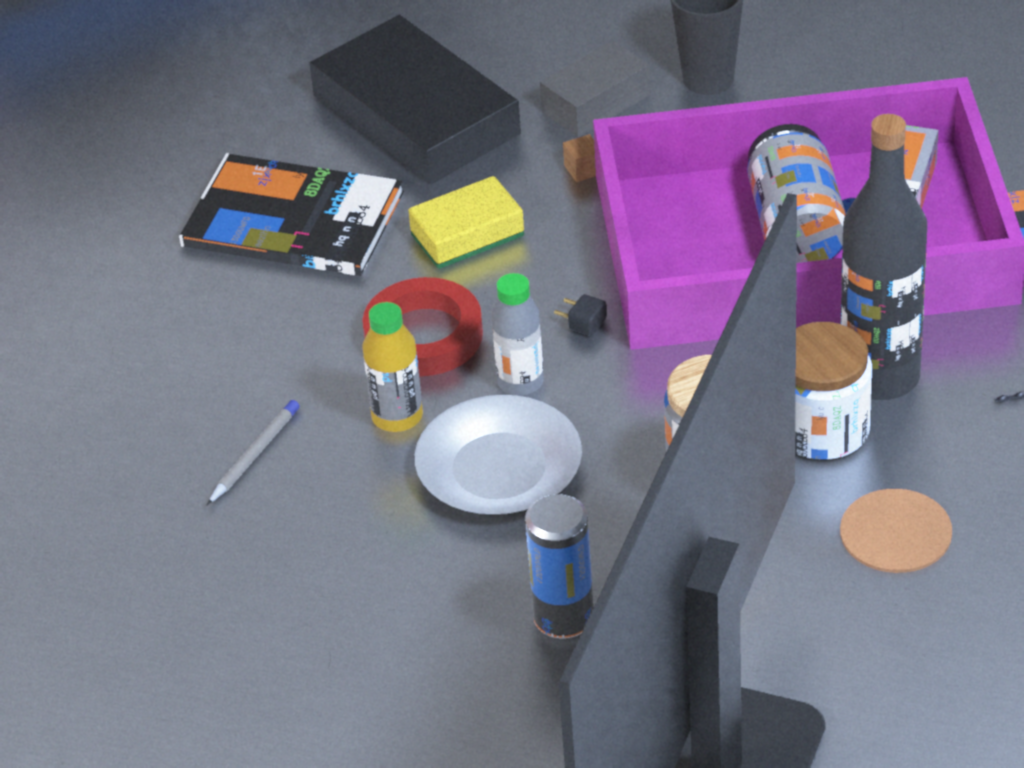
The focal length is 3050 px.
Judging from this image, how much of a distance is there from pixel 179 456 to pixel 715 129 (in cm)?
64.5

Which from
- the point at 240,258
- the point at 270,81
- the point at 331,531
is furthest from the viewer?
the point at 270,81

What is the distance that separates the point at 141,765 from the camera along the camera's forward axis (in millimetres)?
2591

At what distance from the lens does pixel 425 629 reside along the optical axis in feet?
8.801

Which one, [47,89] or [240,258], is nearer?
[240,258]

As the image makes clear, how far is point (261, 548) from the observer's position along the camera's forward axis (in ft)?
9.070

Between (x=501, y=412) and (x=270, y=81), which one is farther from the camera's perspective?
(x=270, y=81)

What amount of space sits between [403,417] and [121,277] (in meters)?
0.373

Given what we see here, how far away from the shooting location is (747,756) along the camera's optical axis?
2546 millimetres

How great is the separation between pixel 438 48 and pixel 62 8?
45.6 centimetres

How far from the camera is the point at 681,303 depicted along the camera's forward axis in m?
2.890

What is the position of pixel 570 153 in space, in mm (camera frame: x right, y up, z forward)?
(59, 234, 3094)

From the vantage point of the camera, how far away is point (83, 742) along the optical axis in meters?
2.613

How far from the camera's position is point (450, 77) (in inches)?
124.78

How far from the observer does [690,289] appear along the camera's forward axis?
2878 millimetres

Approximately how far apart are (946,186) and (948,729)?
701mm

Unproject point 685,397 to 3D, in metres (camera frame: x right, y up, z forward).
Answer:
(0.153, -0.012, 2.691)

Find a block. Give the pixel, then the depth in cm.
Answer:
[580,157], 308.8 cm
